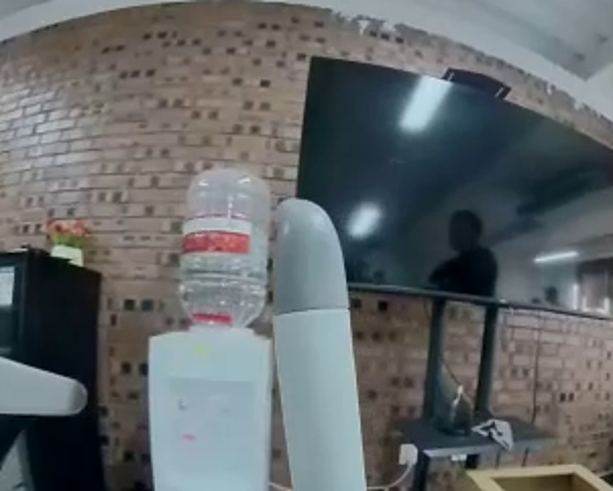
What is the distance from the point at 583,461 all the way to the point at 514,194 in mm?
1711

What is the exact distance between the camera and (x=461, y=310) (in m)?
1.252

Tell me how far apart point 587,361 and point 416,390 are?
1128mm

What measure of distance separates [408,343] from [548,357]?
828 mm

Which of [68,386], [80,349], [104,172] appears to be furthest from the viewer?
[104,172]

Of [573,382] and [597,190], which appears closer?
[597,190]

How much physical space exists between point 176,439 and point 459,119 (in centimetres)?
130.5

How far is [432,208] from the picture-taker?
0.890 m

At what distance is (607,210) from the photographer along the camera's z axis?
0.940 m

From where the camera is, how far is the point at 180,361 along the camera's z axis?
0.724 metres

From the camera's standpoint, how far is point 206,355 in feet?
2.405

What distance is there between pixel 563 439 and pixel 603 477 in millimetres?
644

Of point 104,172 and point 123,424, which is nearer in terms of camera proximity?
point 123,424

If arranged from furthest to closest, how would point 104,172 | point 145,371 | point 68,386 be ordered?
point 104,172, point 145,371, point 68,386

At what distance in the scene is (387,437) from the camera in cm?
109.7

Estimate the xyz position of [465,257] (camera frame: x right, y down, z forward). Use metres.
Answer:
(0.475, 0.018, 0.861)

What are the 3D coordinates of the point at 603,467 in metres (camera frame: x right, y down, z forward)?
(1.946, 1.272, 1.075)

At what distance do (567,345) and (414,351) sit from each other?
941 millimetres

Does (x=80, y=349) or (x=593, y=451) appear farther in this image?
(x=593, y=451)

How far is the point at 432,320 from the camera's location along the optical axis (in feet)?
3.172

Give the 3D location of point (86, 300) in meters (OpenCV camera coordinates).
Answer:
(-0.852, 0.162, 1.052)

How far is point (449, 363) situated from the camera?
119.5 centimetres

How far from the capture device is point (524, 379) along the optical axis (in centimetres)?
118.1
